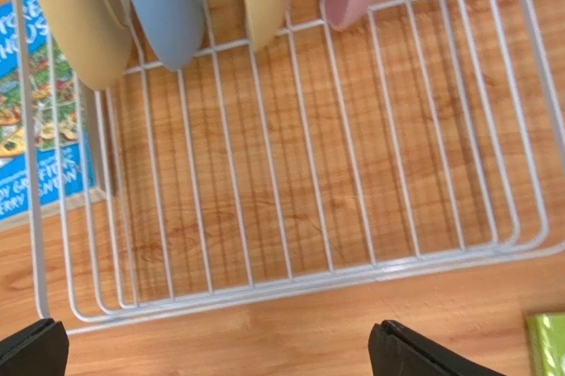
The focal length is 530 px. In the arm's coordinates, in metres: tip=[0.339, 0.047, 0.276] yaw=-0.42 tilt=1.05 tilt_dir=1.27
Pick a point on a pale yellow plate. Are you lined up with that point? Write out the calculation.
Pale yellow plate: pixel (264, 25)
Going straight down, the gripper lands at: (295, 341)
Offset right in the image: about -0.004 m
Offset up in the image: about 0.195 m
Image right, in the arm's axes = (cos(yaw), sin(yaw)) = (cos(-0.42), sin(-0.42)) = (0.913, -0.408)
Image up, in the arm's axes = (-sin(yaw), cos(yaw)) = (0.408, 0.913)
Move = offset right * image right + offset up * image up = -0.004 * (0.913, -0.408) + 0.195 * (0.408, 0.913) = (0.076, 0.180) m
Target = tip + move = (0.339, 0.047) + (0.076, 0.180) = (0.415, 0.227) m
Length of the move = sqrt(0.076^2 + 0.180^2) = 0.195 m
Lined up (within 0.02 m)? 0.195 >= 0.02, so no
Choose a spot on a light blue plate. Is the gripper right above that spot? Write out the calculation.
Light blue plate: pixel (161, 21)
Going straight down, the gripper lands at: (295, 341)
Offset right in the image: about -0.062 m
Offset up in the image: about 0.189 m
Image right, in the arm's axes = (cos(yaw), sin(yaw)) = (cos(-0.42), sin(-0.42)) = (0.913, -0.408)
Image up, in the arm's axes = (-sin(yaw), cos(yaw)) = (0.408, 0.913)
Move = offset right * image right + offset up * image up = -0.062 * (0.913, -0.408) + 0.189 * (0.408, 0.913) = (0.021, 0.198) m
Target = tip + move = (0.339, 0.047) + (0.021, 0.198) = (0.360, 0.245) m
Length of the move = sqrt(0.021^2 + 0.198^2) = 0.199 m
Lined up (within 0.02 m)? 0.199 >= 0.02, so no
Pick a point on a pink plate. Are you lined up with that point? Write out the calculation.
Pink plate: pixel (341, 0)
Going straight down, the gripper lands at: (295, 341)
Offset right in the image: about 0.045 m
Offset up in the image: about 0.221 m
Image right, in the arm's axes = (cos(yaw), sin(yaw)) = (cos(-0.42), sin(-0.42)) = (0.913, -0.408)
Image up, in the arm's axes = (-sin(yaw), cos(yaw)) = (0.408, 0.913)
Move = offset right * image right + offset up * image up = 0.045 * (0.913, -0.408) + 0.221 * (0.408, 0.913) = (0.131, 0.183) m
Target = tip + move = (0.339, 0.047) + (0.131, 0.183) = (0.470, 0.230) m
Length of the move = sqrt(0.131^2 + 0.183^2) = 0.225 m
Lined up (within 0.02 m)? 0.225 >= 0.02, so no
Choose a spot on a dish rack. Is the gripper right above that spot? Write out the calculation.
Dish rack: pixel (348, 158)
Going straight down, the gripper lands at: (295, 341)
Offset right in the image: about 0.045 m
Offset up in the image: about 0.139 m
Image right, in the arm's axes = (cos(yaw), sin(yaw)) = (cos(-0.42), sin(-0.42)) = (0.913, -0.408)
Image up, in the arm's axes = (-sin(yaw), cos(yaw)) = (0.408, 0.913)
Move = offset right * image right + offset up * image up = 0.045 * (0.913, -0.408) + 0.139 * (0.408, 0.913) = (0.098, 0.109) m
Target = tip + move = (0.339, 0.047) + (0.098, 0.109) = (0.437, 0.156) m
Length of the move = sqrt(0.098^2 + 0.109^2) = 0.147 m
Lined up (within 0.02 m)? 0.147 >= 0.02, so no
